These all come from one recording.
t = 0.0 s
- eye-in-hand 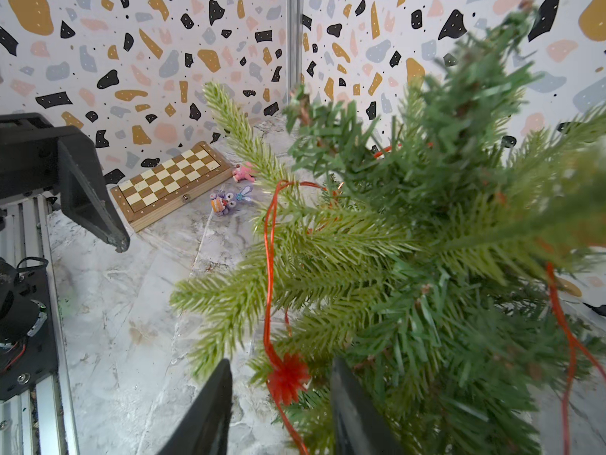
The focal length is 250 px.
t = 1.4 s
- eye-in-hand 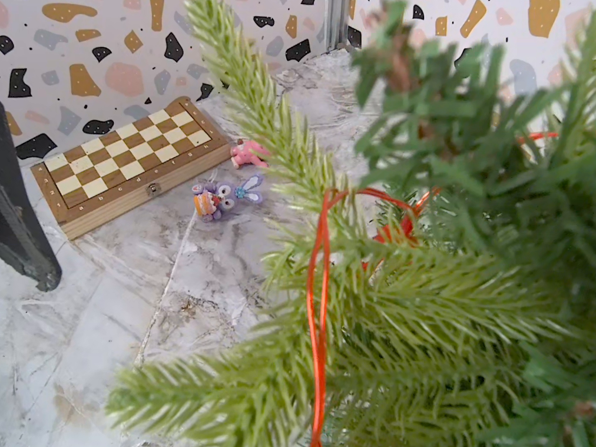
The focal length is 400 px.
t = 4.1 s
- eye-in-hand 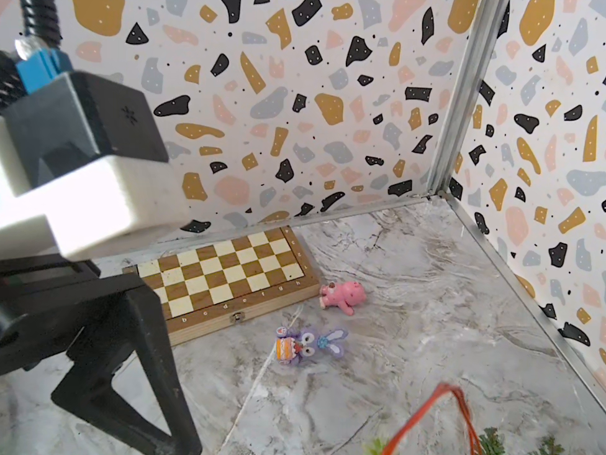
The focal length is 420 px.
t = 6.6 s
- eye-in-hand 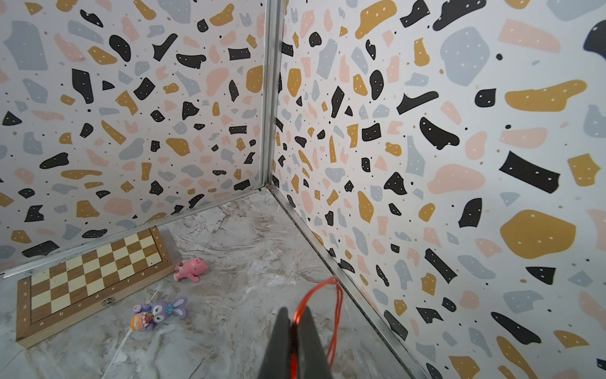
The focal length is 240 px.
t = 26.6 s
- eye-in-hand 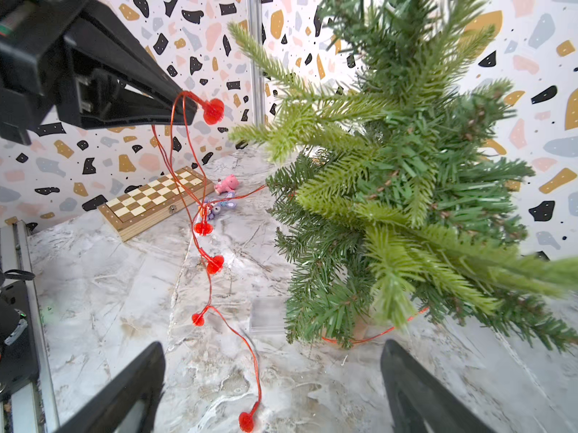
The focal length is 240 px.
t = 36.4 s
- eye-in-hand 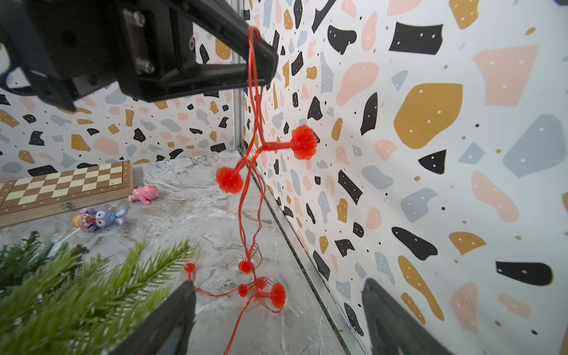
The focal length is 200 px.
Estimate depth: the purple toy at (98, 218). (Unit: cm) 42
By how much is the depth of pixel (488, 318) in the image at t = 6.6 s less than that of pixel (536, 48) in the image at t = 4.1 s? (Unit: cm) 22
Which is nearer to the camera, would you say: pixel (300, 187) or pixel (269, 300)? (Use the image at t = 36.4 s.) pixel (269, 300)
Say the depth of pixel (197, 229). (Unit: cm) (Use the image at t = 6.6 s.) 62
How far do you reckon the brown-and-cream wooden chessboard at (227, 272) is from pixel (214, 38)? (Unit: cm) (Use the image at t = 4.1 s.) 29
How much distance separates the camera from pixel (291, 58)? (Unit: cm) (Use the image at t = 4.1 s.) 63
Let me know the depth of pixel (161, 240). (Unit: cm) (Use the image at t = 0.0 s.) 49
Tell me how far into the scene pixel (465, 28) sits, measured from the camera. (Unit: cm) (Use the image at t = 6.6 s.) 29
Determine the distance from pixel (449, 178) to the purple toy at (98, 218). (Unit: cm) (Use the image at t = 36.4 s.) 59
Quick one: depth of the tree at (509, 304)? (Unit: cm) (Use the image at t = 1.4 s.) 10
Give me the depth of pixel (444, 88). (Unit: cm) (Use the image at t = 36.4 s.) 18
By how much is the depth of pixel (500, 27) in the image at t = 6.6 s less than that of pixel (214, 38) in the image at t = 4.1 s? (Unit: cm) 32
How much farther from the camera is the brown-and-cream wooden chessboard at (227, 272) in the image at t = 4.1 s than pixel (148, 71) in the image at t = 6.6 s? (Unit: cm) 13
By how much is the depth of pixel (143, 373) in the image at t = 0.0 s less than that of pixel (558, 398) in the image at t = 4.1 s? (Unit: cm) 15
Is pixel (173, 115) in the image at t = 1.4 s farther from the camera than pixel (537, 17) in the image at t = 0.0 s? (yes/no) Yes.
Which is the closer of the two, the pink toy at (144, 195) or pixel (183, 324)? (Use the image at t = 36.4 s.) pixel (183, 324)
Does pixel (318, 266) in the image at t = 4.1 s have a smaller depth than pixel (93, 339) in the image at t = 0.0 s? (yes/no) No.
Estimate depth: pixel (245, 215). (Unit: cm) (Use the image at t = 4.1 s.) 78
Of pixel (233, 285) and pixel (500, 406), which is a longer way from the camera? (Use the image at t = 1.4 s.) pixel (233, 285)
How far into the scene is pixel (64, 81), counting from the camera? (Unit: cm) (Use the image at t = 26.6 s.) 13
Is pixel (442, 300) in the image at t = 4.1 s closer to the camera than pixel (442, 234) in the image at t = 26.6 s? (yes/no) No.
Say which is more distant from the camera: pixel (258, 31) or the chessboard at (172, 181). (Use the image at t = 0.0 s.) pixel (258, 31)
